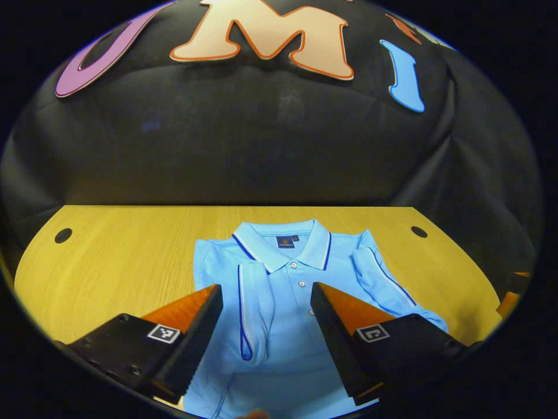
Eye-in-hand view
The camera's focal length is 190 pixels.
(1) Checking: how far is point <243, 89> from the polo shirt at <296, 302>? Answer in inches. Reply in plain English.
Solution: Point <243, 89> and the polo shirt at <296, 302> sit about 13.8 in from each other.
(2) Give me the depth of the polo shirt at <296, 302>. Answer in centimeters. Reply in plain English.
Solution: The distance from the camera to the polo shirt at <296, 302> is 18.2 cm.
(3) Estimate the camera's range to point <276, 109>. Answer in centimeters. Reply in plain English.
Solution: Along the camera's viewing axis, point <276, 109> is 27.3 cm out.
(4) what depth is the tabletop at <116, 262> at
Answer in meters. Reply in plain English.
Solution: In this image, the depth of the tabletop at <116, 262> is roughly 0.180 m.
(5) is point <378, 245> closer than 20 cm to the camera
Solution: no
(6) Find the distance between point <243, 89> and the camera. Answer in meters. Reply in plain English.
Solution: Measured from the camera, point <243, 89> is 0.238 m away.
